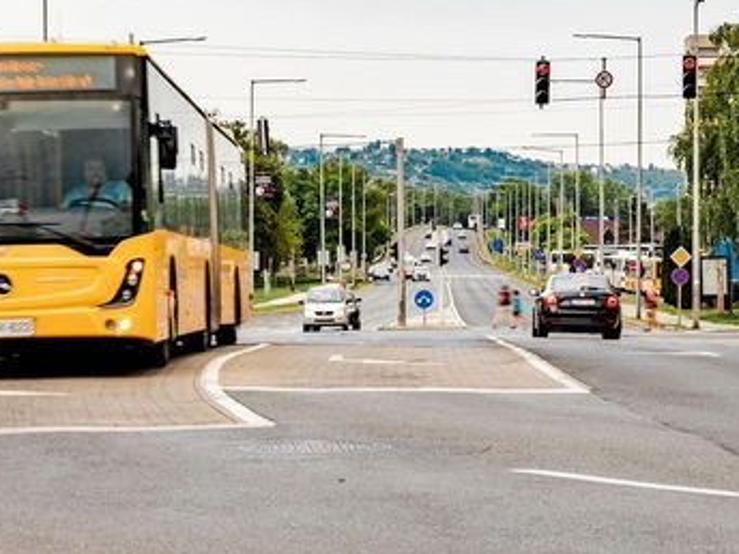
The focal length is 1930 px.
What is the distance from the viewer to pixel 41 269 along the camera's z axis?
18.1 m

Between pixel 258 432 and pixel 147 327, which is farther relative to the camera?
pixel 147 327

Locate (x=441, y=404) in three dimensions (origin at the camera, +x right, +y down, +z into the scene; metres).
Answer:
(0.57, 1.01, 15.29)

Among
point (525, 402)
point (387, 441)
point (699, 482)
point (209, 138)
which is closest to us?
point (699, 482)

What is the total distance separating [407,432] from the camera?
41.9 feet

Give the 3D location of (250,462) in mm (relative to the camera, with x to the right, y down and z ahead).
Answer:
(-678, 1056, 10931)

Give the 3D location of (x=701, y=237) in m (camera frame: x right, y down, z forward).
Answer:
(13.37, -1.60, 77.99)

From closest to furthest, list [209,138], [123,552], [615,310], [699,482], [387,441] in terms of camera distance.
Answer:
1. [123,552]
2. [699,482]
3. [387,441]
4. [209,138]
5. [615,310]

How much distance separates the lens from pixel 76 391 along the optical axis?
16.5 m

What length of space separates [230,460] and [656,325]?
189ft

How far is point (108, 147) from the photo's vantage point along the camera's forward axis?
60.2 ft

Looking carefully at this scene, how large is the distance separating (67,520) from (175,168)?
12.0 meters

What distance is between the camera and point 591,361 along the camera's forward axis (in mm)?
22104

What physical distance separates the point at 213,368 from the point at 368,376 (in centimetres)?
186

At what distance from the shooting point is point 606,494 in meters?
9.72

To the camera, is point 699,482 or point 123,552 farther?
point 699,482

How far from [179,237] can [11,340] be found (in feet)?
11.1

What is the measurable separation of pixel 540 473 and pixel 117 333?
27.4ft

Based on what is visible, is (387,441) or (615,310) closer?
(387,441)

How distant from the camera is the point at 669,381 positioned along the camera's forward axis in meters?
18.9

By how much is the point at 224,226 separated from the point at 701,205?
50802mm

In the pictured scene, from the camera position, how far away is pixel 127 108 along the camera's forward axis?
1851cm

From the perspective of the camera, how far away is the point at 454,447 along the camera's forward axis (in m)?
11.9
